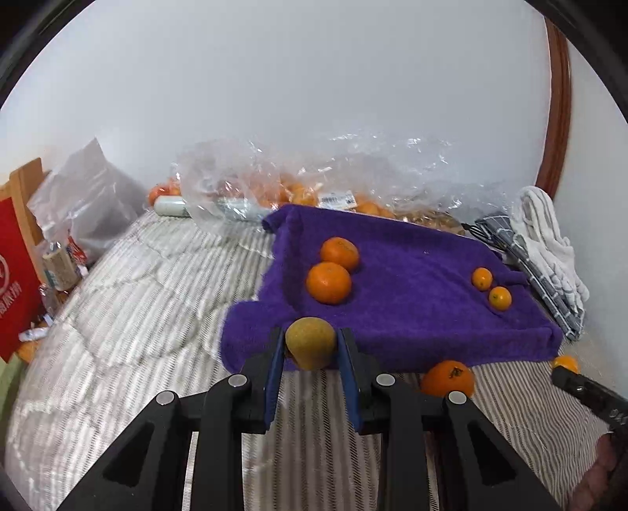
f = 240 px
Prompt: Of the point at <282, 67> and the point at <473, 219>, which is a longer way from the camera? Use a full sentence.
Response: Of the point at <282, 67> and the point at <473, 219>, the more distant from the viewpoint is the point at <473, 219>.

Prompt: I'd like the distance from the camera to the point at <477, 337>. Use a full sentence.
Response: Looking through the camera, the point at <477, 337> is about 16.2 centimetres away.

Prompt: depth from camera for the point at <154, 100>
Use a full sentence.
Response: In this image, the depth of the point at <154, 100> is roughly 31.0 centimetres.

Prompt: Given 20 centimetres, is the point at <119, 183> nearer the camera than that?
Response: No.

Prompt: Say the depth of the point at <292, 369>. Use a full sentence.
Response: The depth of the point at <292, 369> is 16.3 centimetres.

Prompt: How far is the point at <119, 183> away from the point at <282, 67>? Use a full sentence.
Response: A straight line from the point at <119, 183> to the point at <282, 67> would be 39.7 centimetres long.

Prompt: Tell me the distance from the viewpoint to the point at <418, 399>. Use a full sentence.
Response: The point at <418, 399> appears at a camera distance of 6.6 centimetres.

